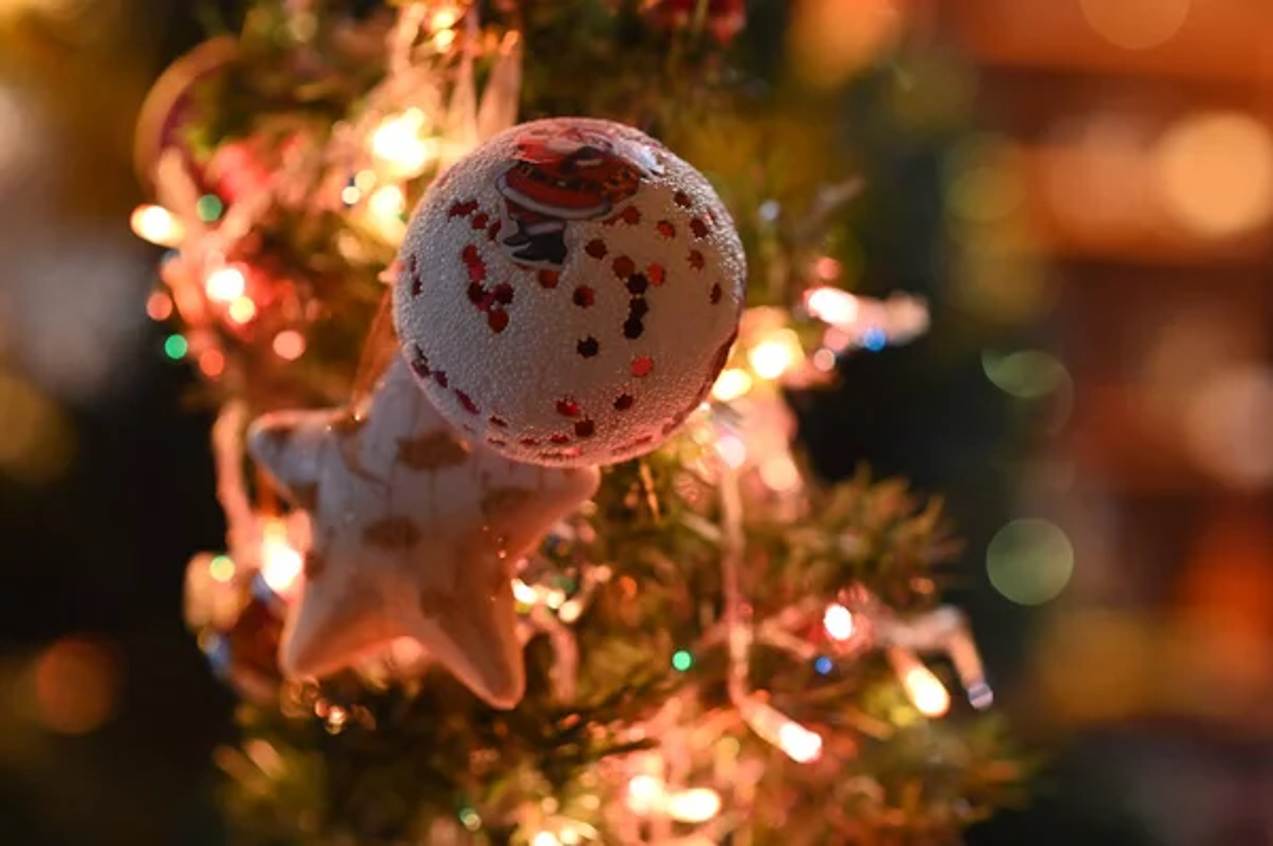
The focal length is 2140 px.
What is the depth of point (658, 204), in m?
0.38
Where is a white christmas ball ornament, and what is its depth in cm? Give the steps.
Pixel: (569, 293)
Endpoints: (446, 416), (692, 170)
Size in pixels = √((692 - 446)² + (416 - 170)²) = 348 px
True size ≈ 6.2 cm
Depth = focal length × true size / size in pixels = 2140 × 6.2 / 348 = 38.1 cm
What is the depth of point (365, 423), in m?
0.43
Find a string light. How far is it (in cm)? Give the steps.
Pixel: (783, 732)
Endpoints: (743, 705), (820, 755)
Size in pixels = √((820 - 743)² + (755 - 705)²) = 92 px
True size ≈ 1.9 cm
Depth = focal length × true size / size in pixels = 2140 × 1.9 / 92 = 44.2 cm
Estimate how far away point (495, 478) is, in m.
0.42
